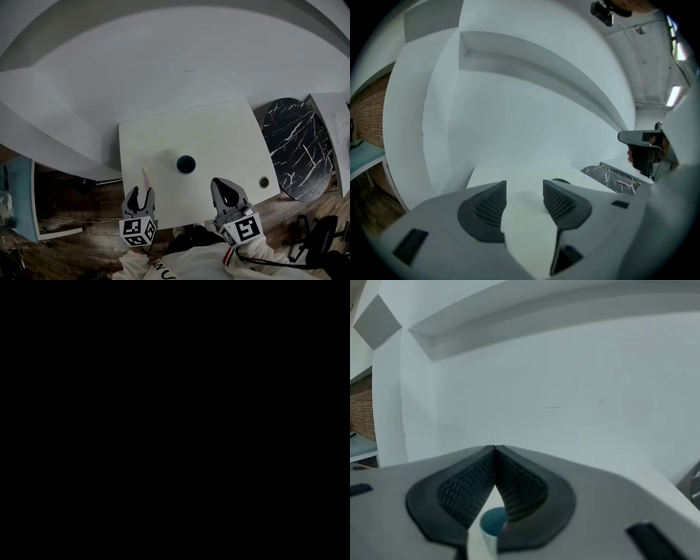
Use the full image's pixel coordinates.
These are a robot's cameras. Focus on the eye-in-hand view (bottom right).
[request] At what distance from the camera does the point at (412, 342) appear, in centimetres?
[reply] 45.8 centimetres.
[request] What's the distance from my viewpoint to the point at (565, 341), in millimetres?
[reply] 461 millimetres.
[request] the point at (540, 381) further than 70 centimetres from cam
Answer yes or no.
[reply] No.
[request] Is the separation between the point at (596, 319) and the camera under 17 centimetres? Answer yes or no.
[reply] No.
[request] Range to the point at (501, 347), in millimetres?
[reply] 510 millimetres.
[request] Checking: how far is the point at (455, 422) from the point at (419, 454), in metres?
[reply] 0.239 metres.
